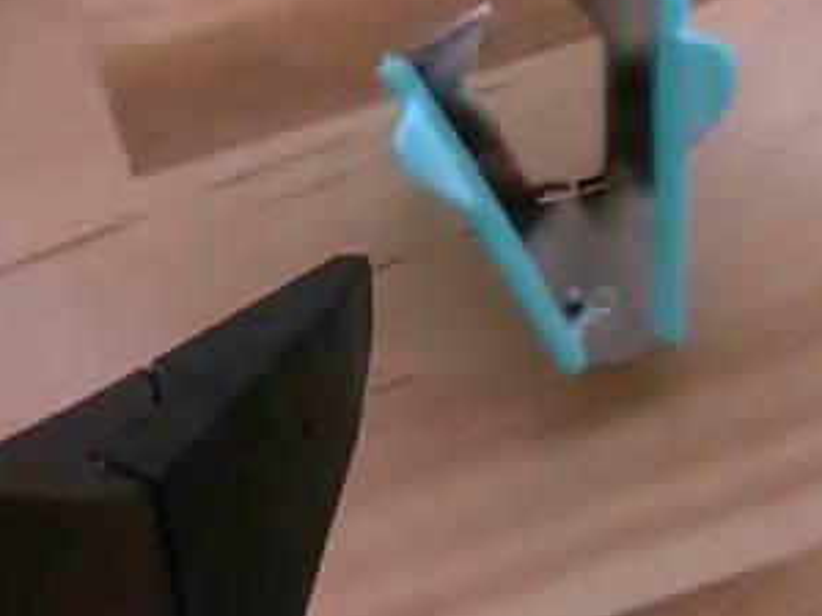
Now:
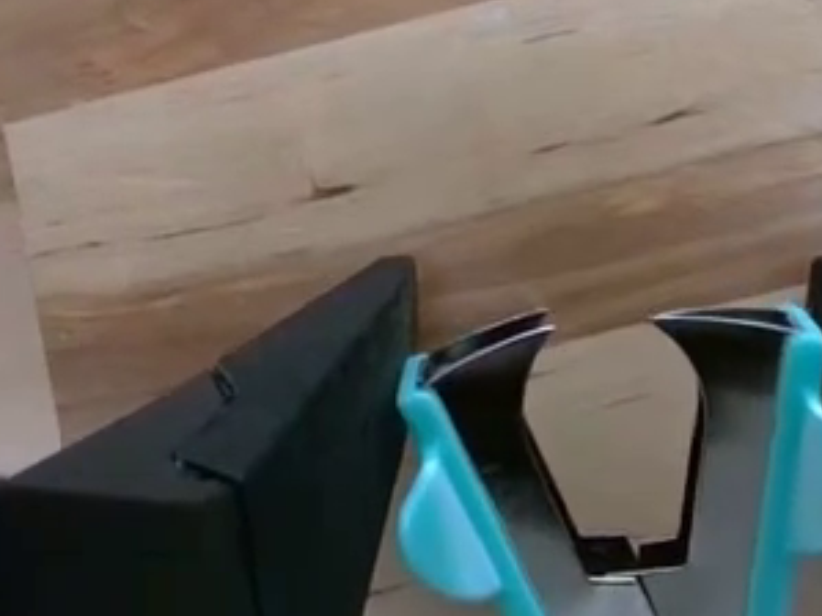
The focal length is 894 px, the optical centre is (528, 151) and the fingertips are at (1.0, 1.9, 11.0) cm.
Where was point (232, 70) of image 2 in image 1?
out of view
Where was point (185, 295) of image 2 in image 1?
[224, 42]
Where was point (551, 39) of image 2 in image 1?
out of view
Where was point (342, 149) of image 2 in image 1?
out of view
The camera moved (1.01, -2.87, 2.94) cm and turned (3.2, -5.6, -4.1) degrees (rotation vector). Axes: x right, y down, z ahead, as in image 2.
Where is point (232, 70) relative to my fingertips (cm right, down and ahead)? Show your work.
Same point in image 1: out of view, so can't triangulate
Depth ≈ 10.8 cm
Right of the camera = (x − centre x) × depth ÷ focal length = (232 − 528) × 10.8 ÷ 894 = -3.6 cm
Down from the camera = (y − centre y) × depth ÷ focal length = (70 − 151) × 10.8 ÷ 894 = -1.0 cm
Offset = (right, down, depth) − fingertips = (-3.6, -1.0, 10.8) − (1.0, 1.9, 11.0) = (-4.6, -2.9, -0.2) cm
Is that point where the fingertips would close? no
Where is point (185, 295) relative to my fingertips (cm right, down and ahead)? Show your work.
Same point in image 1: (224, 42)
Lens distortion: small
Without the rotation = (224, 42) rotated by (-3.2, 5.6, 4.1) degrees = (326, 77)
Disparity in y = 77 − 295 = -218 px
Pixels from centre = 77 − 151 = -74 px
Depth = (focal length × move down − pixels from centre × move ahead) ÷ disparity = (894 × (-2.87) − (-74) × 2.94) ÷ (-218) = (-2565.78 − (-217.56)) ÷ (-218) = -2348.22 ÷ (-218) = 10.8 cm
Right of the camera = (x − centre x) × depth ÷ focal length = (185 − 528) × 10.8 ÷ 894 = -4.1 cm
Down from the camera = (y − centre y) × depth ÷ focal length = (295 − 151) × 10.8 ÷ 894 = 1.7 cm
Offset = (right, down, depth) − fingertips = (-4.1, 1.7, 10.8) − (1.0, 1.9, 11.0) = (-5.1, -0.2, -0.2) cm
Is that point where the fingertips would close? no
